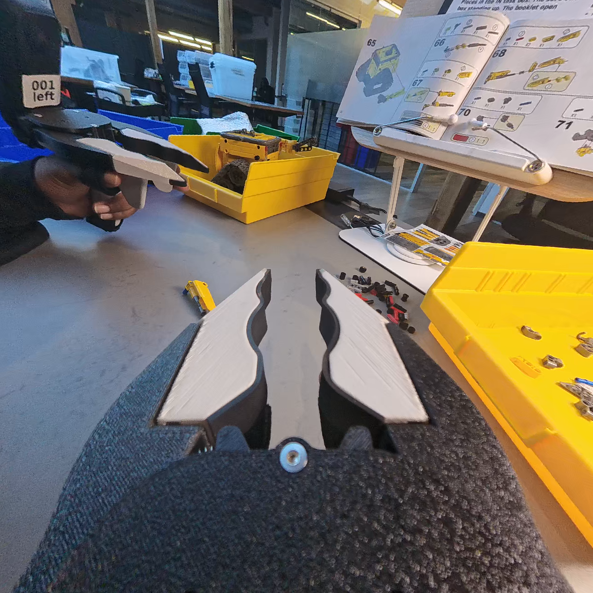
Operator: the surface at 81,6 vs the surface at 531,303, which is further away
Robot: the surface at 81,6
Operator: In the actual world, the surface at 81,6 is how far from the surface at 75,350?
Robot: It's about 7757 mm.
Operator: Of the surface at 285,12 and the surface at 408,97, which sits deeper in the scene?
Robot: The surface at 285,12 is the more distant one.
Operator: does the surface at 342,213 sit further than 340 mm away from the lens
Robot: yes
